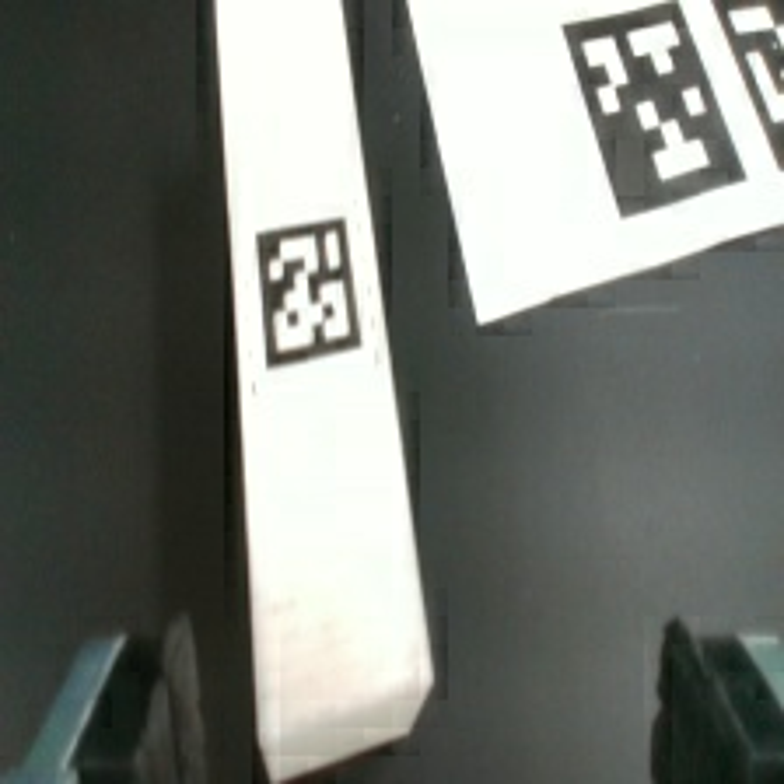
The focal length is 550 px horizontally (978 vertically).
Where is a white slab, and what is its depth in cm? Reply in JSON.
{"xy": [341, 652], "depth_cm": 9.7}
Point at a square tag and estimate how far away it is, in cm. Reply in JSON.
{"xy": [663, 138], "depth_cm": 18.6}
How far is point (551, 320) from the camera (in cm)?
16.0
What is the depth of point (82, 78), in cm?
16.5
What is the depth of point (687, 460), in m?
0.153
